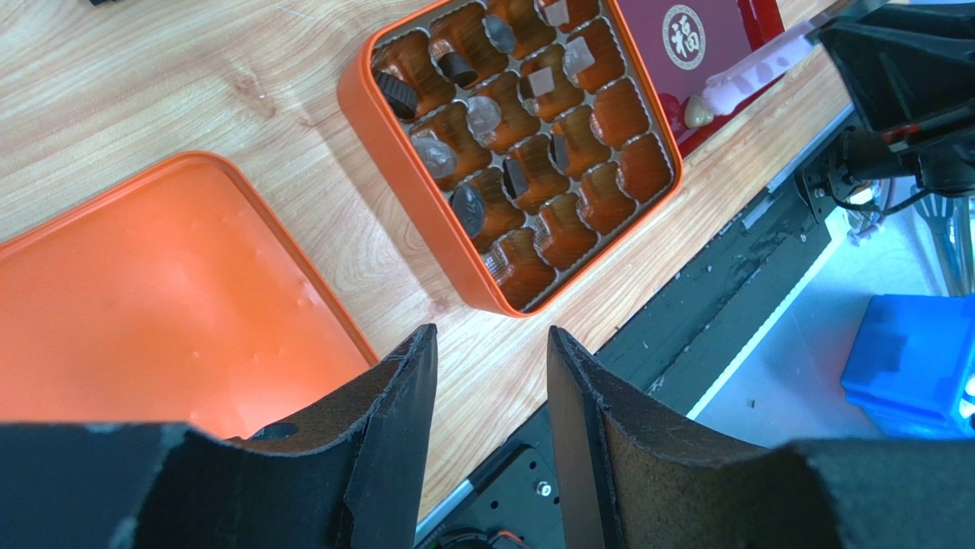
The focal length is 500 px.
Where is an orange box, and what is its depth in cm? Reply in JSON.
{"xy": [557, 176], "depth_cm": 33.3}
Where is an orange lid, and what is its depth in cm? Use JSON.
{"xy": [174, 317], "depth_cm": 26.2}
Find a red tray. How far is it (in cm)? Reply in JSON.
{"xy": [733, 25], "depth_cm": 47.1}
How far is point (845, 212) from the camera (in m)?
0.582
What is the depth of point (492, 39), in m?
0.303
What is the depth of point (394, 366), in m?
0.107
